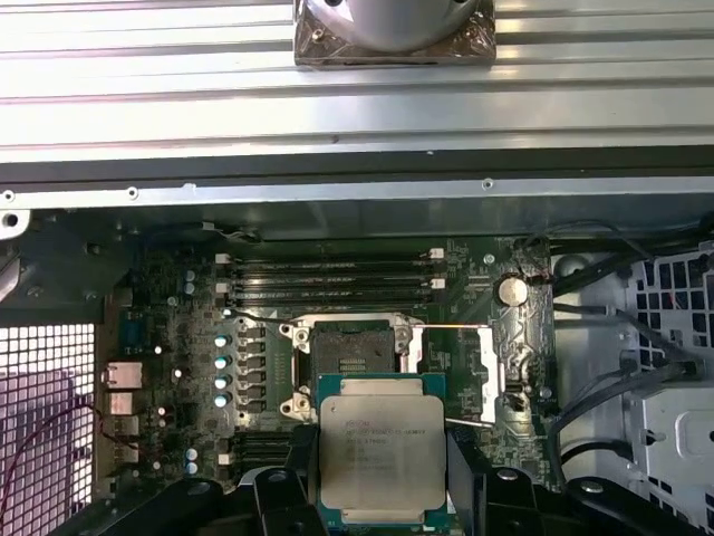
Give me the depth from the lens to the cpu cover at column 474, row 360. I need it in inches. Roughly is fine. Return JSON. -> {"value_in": 12}
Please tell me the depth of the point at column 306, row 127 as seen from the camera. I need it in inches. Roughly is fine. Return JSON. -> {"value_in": 13}
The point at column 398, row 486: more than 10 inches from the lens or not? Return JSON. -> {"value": false}
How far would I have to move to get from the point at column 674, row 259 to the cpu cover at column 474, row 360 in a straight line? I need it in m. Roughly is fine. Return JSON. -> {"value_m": 0.14}
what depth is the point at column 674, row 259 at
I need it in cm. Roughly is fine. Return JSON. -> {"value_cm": 28}
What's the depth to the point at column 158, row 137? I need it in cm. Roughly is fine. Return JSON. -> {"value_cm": 34}
